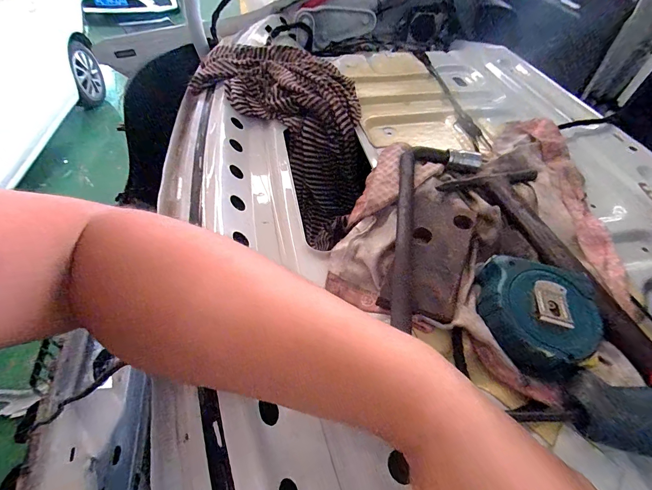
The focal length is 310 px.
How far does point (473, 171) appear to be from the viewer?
35.5 cm

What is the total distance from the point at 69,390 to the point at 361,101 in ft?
2.450

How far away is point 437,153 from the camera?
1.170ft

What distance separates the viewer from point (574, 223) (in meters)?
0.319

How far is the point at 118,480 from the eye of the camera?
555 mm

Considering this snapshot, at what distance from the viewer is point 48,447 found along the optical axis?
0.514 m

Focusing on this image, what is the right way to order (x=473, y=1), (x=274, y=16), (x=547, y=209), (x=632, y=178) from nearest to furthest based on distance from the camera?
(x=547, y=209)
(x=632, y=178)
(x=274, y=16)
(x=473, y=1)

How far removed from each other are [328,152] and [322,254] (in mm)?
189

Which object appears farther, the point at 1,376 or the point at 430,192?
the point at 1,376

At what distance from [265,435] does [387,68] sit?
58.9 cm

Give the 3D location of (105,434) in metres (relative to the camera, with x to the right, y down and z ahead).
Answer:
(-0.380, 0.326, 0.532)

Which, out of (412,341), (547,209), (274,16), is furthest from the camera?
(274,16)

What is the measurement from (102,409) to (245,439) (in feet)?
1.787

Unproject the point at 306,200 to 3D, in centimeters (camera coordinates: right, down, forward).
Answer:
(-3.0, -6.9, 47.6)

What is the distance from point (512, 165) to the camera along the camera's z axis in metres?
0.357

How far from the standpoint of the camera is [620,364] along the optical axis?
0.778 ft

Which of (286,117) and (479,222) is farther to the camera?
(286,117)

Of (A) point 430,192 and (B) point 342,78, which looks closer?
(A) point 430,192

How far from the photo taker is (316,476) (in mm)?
203

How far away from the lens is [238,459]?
18.2 cm

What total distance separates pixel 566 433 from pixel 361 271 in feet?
0.605

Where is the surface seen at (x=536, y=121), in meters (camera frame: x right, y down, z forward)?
(0.285, -0.167, 0.418)

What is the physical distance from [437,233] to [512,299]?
9.1 centimetres
